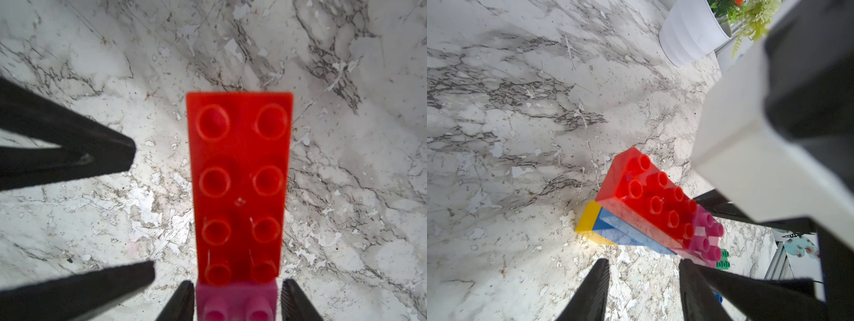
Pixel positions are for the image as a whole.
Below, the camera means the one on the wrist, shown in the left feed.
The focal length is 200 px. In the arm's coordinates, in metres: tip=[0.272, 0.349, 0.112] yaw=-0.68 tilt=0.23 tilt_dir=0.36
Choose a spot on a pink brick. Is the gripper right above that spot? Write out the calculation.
Pink brick: pixel (236, 314)
Spot straight below the gripper: (233, 293)
Offset right in the picture ~ -0.001 m
Offset up in the picture ~ 0.007 m (measured in the arm's xy plane; from this camera angle, the point appears below the landing spot)
Picture right, in the arm's axes = (cos(yaw), sin(yaw)) = (cos(-0.68), sin(-0.68)) = (0.778, -0.629)
Picture up, in the arm's axes = (-sin(yaw), cos(yaw)) = (0.629, 0.778)
Move = offset right * picture right + offset up * picture up = -0.001 * (0.778, -0.629) + 0.007 * (0.629, 0.778) = (0.004, 0.006) m
New position = tip + move = (0.272, 0.349) + (0.004, 0.006) = (0.276, 0.355) m
Length of the move = sqrt(0.004**2 + 0.006**2) = 0.007 m
Lined up (within 0.02 m)? 0.007 < 0.02, so yes
